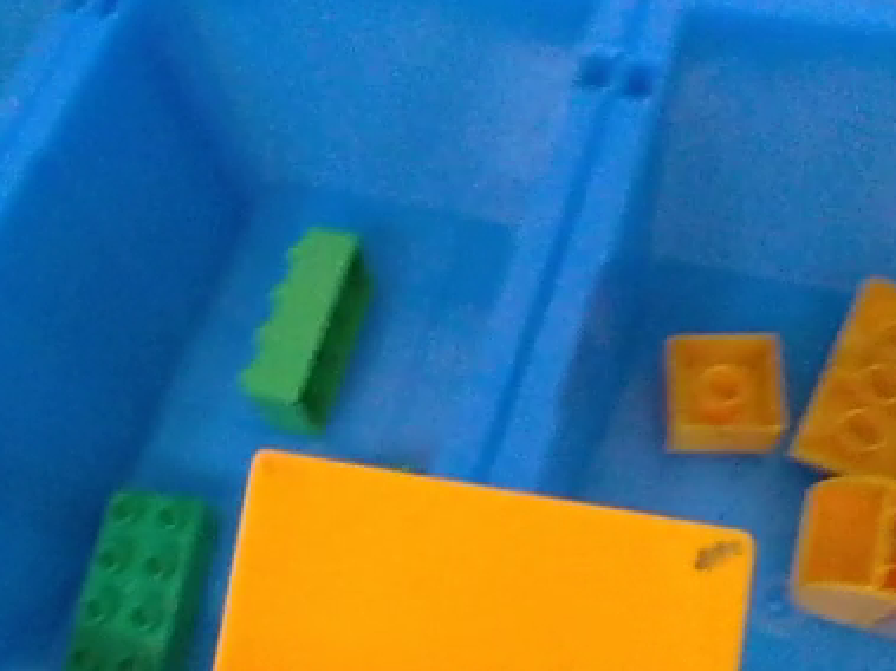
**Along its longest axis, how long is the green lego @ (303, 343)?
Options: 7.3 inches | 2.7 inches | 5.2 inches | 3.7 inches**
2.7 inches

